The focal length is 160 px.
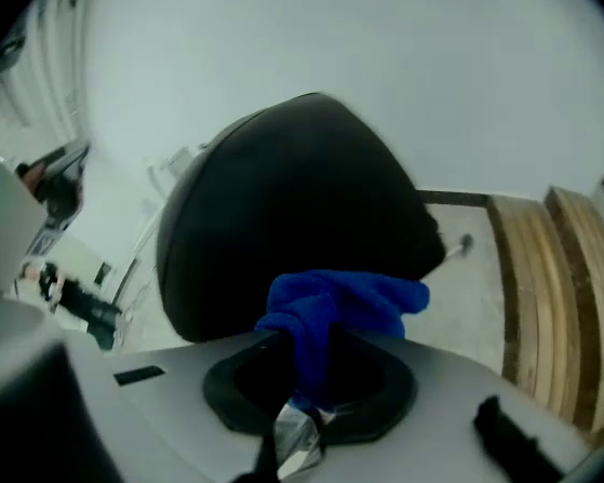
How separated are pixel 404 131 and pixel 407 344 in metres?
0.762

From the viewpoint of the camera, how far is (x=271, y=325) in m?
0.089

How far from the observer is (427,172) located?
605 mm

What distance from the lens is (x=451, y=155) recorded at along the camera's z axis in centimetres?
48.6

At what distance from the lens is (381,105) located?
471mm

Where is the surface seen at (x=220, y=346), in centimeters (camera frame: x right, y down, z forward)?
(-3.8, 4.8, 6.4)

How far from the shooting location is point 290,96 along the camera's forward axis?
57.0 cm

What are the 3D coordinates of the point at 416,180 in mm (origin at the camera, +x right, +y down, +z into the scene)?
(558, -301, 667)

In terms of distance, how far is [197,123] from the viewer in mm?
828

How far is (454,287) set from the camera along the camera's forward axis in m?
0.466

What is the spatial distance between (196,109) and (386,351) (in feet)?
4.224

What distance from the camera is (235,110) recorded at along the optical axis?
0.700m

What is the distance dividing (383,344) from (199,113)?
4.193 feet

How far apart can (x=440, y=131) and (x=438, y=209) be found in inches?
16.87

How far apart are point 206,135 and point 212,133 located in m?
0.066

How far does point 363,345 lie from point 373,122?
760mm

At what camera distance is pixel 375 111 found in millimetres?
503

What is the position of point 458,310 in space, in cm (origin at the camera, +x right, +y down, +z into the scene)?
(55.7, 24.8, 40.9)
